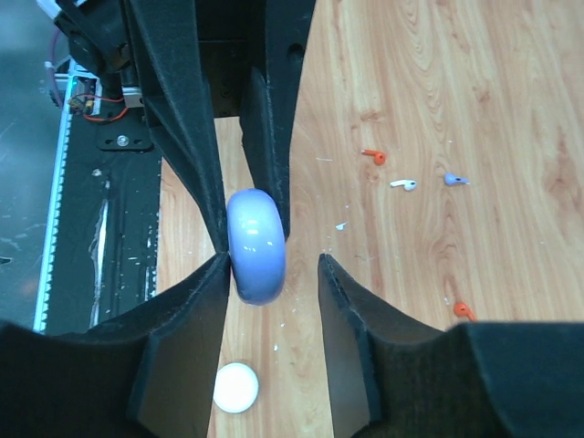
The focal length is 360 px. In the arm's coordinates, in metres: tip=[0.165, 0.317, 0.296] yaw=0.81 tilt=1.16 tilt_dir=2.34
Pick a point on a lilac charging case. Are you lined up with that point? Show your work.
Lilac charging case: pixel (254, 224)
Spot straight below the gripper: (274, 263)
Error right in the image ≈ -0.009 m
Error up in the image ≈ 0.012 m
Image right, in the arm's axes = (cos(yaw), sin(yaw)) = (cos(0.81), sin(0.81)) = (0.689, 0.724)
Image up, in the arm's axes = (-sin(yaw), cos(yaw)) = (-0.724, 0.689)
Move = error right × image right + error up × image up = -0.009 × (0.689, 0.724) + 0.012 × (-0.724, 0.689) = (-0.015, 0.002) m
Target = tip + move = (0.165, 0.317) + (-0.015, 0.002) = (0.150, 0.319) m
Length of the move = √((-0.015)² + 0.002²) = 0.015 m
Lined up (within 0.02 m)? 0.015 < 0.02, so yes
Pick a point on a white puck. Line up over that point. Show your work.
White puck: pixel (235, 382)
Spot straight below the gripper: (274, 263)
Error right in the image ≈ -0.021 m
Error up in the image ≈ -0.086 m
Image right, in the arm's axes = (cos(yaw), sin(yaw)) = (cos(0.81), sin(0.81)) = (0.689, 0.724)
Image up, in the arm's axes = (-sin(yaw), cos(yaw)) = (-0.724, 0.689)
Move = error right × image right + error up × image up = -0.021 × (0.689, 0.724) + (-0.086) × (-0.724, 0.689) = (0.048, -0.074) m
Target = tip + move = (0.165, 0.317) + (0.048, -0.074) = (0.213, 0.243) m
Length of the move = √(0.048² + (-0.074)²) = 0.088 m
Lined up before the move (within 0.02 m)? 0.088 ≥ 0.02, so no
